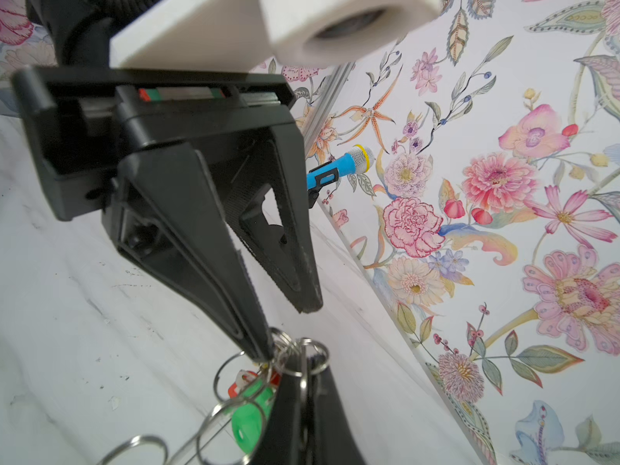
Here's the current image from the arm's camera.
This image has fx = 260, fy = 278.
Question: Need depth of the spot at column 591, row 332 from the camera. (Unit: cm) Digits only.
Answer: 42.6

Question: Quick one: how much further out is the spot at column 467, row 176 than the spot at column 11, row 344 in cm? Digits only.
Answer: 26.1

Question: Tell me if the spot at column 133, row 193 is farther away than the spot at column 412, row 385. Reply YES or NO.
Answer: NO

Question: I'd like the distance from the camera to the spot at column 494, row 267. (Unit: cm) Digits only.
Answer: 51.9

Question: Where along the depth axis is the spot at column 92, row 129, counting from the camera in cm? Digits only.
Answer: 7.7

